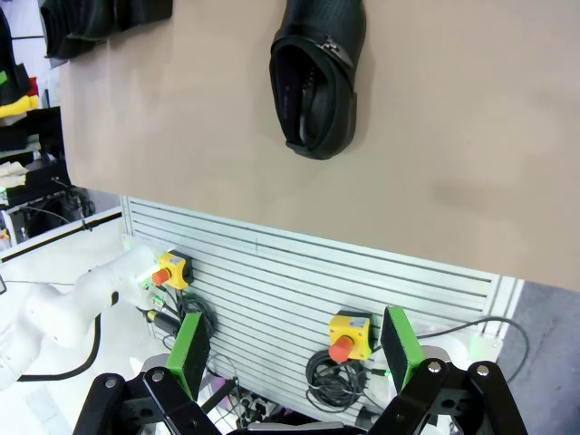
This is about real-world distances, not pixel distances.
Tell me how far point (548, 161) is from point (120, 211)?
51.76 inches

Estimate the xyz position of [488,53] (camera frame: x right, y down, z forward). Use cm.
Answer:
(21.5, -18.6, 27.8)

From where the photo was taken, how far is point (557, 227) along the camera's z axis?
295 mm

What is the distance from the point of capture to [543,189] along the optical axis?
0.965 feet

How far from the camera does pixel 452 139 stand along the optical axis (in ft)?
1.09

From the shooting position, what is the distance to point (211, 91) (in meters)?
0.47

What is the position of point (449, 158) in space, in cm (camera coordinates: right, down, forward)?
(18.2, -7.6, 34.3)

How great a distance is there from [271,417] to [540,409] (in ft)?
4.64

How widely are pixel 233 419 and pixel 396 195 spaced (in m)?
0.85

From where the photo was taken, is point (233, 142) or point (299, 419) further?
point (299, 419)

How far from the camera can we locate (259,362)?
84.7 cm

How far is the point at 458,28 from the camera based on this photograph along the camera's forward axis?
285 millimetres

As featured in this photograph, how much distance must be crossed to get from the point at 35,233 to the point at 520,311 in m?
3.93

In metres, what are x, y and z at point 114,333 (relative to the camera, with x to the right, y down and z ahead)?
(-0.659, 0.408, 1.073)

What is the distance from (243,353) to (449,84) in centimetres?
81.8

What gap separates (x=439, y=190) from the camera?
14.21 inches

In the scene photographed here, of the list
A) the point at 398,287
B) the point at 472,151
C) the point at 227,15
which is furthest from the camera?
the point at 398,287

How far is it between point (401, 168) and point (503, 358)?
1.35 m

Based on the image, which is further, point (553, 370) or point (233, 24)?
point (553, 370)

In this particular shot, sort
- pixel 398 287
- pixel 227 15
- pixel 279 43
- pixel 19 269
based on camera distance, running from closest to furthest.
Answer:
pixel 279 43
pixel 227 15
pixel 398 287
pixel 19 269

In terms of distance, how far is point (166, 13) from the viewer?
1.472 feet

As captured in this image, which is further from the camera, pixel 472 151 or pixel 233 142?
pixel 233 142

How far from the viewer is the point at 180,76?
1.621 ft
